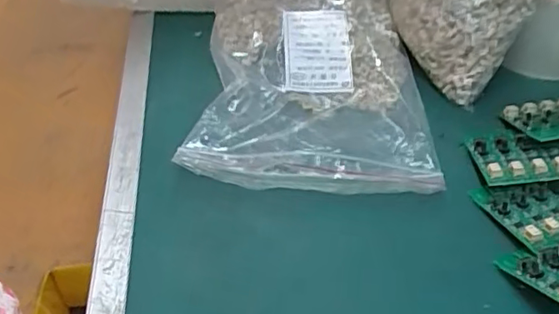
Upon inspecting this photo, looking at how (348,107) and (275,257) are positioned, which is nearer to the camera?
(275,257)

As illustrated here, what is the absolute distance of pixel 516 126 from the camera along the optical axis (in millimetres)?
390

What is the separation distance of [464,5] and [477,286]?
0.20 metres

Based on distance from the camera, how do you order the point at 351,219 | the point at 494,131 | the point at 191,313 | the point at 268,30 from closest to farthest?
the point at 191,313
the point at 351,219
the point at 494,131
the point at 268,30

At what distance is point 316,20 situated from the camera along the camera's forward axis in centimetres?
45.5

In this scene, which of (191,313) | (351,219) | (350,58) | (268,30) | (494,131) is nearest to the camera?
(191,313)

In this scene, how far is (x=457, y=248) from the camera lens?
31.9 cm

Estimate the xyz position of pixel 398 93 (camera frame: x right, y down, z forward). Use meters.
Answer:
(0.088, -0.046, 0.420)

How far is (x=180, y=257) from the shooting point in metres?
0.32

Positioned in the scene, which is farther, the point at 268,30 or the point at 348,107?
the point at 268,30

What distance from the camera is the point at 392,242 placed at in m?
0.32

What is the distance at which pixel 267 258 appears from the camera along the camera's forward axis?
1.042 feet

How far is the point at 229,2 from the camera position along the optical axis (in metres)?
0.53

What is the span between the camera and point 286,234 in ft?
1.08

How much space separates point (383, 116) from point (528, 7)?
0.12 meters

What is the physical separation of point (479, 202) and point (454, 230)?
0.03 meters

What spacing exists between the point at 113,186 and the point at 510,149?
0.26m

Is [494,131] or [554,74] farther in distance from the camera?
[554,74]

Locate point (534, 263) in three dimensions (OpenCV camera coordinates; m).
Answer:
(0.133, 0.056, 0.292)

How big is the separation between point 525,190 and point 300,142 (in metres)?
0.14

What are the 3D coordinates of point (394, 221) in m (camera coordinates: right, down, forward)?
(0.067, 0.038, 0.332)

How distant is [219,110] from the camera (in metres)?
0.40

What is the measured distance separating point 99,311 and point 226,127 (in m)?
0.15
